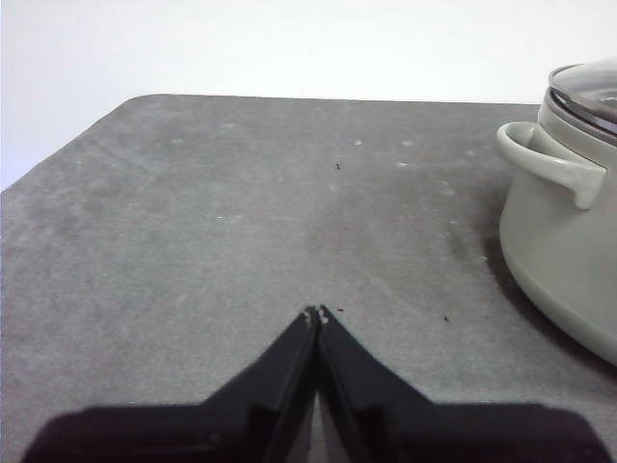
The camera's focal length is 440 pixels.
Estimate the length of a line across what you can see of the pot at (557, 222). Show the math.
Real span ≈ 18.0 cm
Edges: (557, 69), (557, 324)
Span in pixels = 324 − 69 = 255 px
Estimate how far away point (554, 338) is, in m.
0.290
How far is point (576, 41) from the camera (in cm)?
68.2
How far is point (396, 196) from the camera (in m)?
0.450
